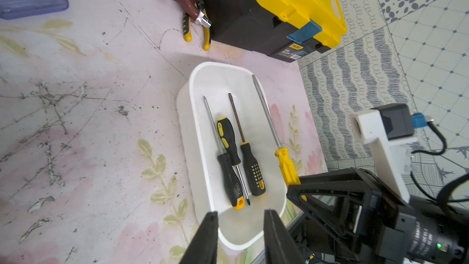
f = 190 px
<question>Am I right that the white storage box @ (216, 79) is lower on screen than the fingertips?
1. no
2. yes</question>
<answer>1.</answer>
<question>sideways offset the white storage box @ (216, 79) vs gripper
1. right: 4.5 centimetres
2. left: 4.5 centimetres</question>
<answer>2.</answer>
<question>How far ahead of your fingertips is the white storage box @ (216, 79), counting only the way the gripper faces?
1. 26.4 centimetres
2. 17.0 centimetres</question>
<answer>1.</answer>
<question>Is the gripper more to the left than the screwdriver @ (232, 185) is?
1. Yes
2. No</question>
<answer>2.</answer>
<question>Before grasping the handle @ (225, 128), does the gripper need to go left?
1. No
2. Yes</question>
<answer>2.</answer>
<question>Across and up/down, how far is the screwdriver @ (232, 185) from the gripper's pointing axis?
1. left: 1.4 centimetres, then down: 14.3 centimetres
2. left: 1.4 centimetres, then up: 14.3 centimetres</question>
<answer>1.</answer>
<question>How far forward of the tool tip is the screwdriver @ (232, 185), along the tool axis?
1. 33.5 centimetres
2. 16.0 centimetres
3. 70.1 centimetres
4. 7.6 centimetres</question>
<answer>2.</answer>
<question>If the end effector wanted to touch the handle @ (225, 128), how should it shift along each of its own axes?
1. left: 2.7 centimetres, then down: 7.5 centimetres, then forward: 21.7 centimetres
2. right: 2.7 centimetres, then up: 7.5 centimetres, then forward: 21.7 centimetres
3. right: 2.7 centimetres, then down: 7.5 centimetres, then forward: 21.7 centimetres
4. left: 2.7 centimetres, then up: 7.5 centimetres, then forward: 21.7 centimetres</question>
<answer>1.</answer>
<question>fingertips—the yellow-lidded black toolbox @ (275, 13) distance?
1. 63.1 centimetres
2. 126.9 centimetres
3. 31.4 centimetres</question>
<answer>3.</answer>
